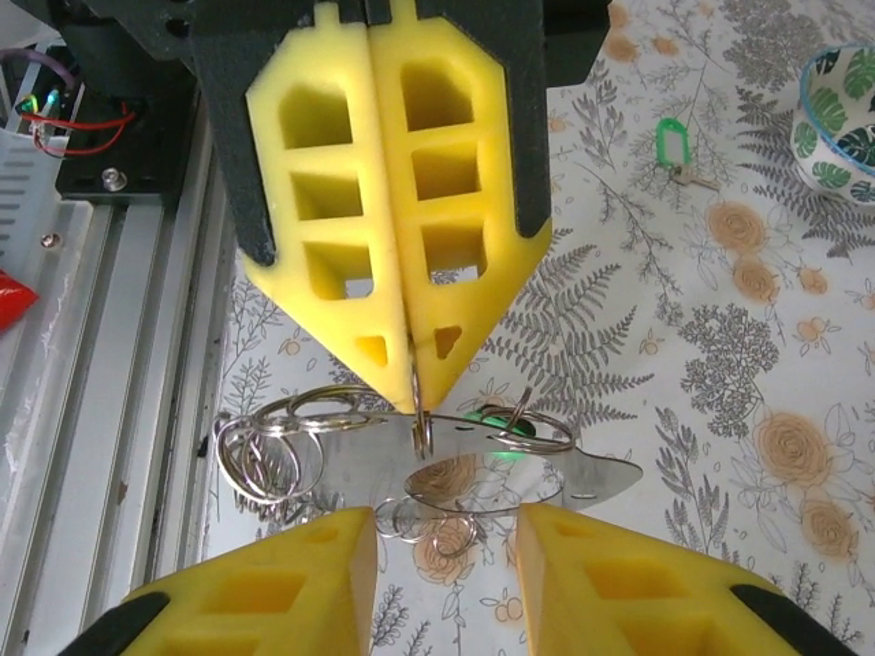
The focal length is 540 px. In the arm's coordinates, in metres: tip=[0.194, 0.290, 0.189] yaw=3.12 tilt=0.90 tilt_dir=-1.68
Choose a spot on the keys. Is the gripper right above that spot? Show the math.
Keys: pixel (670, 141)
Where the gripper would land: (406, 567)
Offset right in the image: about 0.182 m
Offset up in the image: about 0.274 m
Image right, in the arm's axes = (cos(yaw), sin(yaw)) = (cos(3.12), sin(3.12)) = (-1.000, 0.022)
Image up, in the arm's axes = (-sin(yaw), cos(yaw)) = (-0.022, -1.000)
Move = offset right * image right + offset up * image up = 0.182 * (-1.000, 0.022) + 0.274 * (-0.022, -1.000) = (-0.188, -0.270) m
Target = tip + move = (0.194, 0.290) + (-0.188, -0.270) = (0.006, 0.020) m
Distance to move = sqrt((-0.188)^2 + (-0.270)^2) = 0.329 m
Lined up (within 0.02 m)? 0.329 >= 0.02, so no
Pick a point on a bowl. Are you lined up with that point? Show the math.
Bowl: pixel (807, 110)
Where the gripper would land: (406, 567)
Offset right in the image: about 0.240 m
Offset up in the image: about 0.252 m
Image right, in the arm's axes = (cos(yaw), sin(yaw)) = (cos(3.12), sin(3.12)) = (-1.000, 0.022)
Image up, in the arm's axes = (-sin(yaw), cos(yaw)) = (-0.022, -1.000)
Move = offset right * image right + offset up * image up = 0.240 * (-1.000, 0.022) + 0.252 * (-0.022, -1.000) = (-0.246, -0.247) m
Target = tip + move = (0.194, 0.290) + (-0.246, -0.247) = (-0.052, 0.043) m
Distance to move = sqrt((-0.246)^2 + (-0.247)^2) = 0.349 m
Lined up (within 0.02 m)? 0.349 >= 0.02, so no
